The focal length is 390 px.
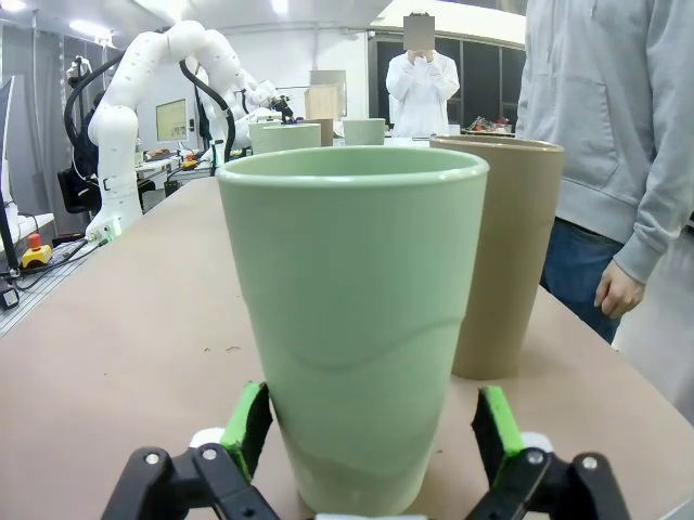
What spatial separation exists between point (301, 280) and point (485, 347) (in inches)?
7.52

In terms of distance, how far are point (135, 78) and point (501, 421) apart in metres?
1.133

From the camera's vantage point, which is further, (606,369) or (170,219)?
(170,219)

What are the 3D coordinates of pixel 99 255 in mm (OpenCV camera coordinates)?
(-395, -27, 532)

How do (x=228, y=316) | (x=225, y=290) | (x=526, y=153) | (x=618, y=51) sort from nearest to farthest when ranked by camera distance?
(x=526, y=153) → (x=228, y=316) → (x=225, y=290) → (x=618, y=51)

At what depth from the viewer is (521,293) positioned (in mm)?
226

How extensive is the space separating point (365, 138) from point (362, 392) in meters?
0.696

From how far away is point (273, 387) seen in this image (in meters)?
0.122

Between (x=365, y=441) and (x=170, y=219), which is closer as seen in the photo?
(x=365, y=441)

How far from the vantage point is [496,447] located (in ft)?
0.320

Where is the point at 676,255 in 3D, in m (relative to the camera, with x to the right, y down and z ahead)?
(3.131, -0.161, 2.754)

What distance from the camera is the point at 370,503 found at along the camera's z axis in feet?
0.476

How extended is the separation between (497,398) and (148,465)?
0.338ft

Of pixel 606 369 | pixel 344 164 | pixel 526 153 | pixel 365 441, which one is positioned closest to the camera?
pixel 365 441

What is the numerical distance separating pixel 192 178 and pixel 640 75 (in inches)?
97.78

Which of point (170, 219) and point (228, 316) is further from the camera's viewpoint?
point (170, 219)

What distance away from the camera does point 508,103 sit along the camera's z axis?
568.2cm

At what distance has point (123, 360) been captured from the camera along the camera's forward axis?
28.2 centimetres

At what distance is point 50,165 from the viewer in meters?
3.610

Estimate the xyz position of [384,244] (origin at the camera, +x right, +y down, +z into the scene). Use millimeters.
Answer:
(8, -6, 86)

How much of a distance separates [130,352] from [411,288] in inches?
11.38

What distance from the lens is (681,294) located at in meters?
2.067

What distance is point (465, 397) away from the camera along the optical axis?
0.245 metres
